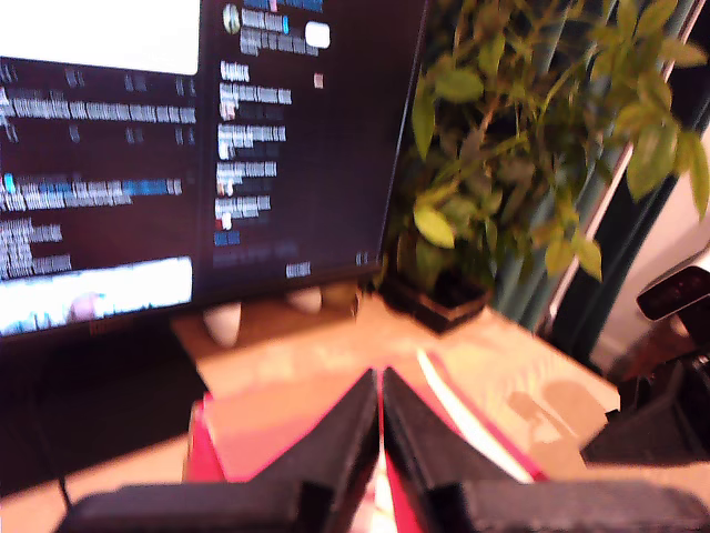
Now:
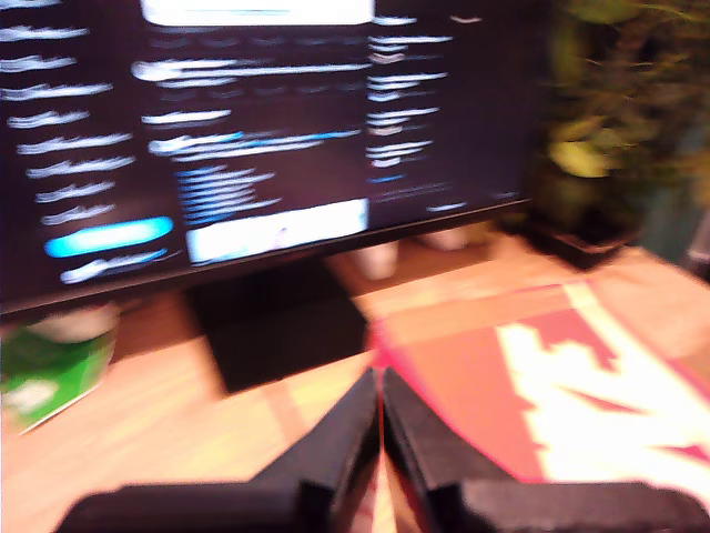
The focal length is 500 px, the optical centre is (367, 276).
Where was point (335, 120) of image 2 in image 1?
[158, 173]
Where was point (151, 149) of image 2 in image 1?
out of view
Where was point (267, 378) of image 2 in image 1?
[65, 473]
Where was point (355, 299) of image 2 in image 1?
[194, 368]
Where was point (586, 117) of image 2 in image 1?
[444, 186]
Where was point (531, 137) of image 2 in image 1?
[386, 203]
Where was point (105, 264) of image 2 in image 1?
out of view
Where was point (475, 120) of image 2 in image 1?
[326, 183]
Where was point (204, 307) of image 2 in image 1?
out of view
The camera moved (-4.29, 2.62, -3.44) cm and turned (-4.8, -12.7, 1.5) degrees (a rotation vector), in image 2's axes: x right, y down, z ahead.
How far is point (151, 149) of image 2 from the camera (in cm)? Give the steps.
Same point in image 1: out of view, so can't triangulate
Depth by eye ≈ 34.8 cm
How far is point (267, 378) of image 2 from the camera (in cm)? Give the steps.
Same point in image 1: (65, 473)
Lens distortion: small
Corrected for the turn = (65, 473) rotated by (4.8, 12.7, -1.5) degrees = (210, 415)
Shift in x = 210 − 267 = -57 px
Pixels from centre = 210 − 367 = -157 px
Depth = (focal length × move right − pixels from centre × move ahead) / shift = (500 × (-4.29) − (-157) × (-3.44)) / (-57) = (-2145 − 540.08) / (-57) = -2685.08 / (-57) = 47.1 cm
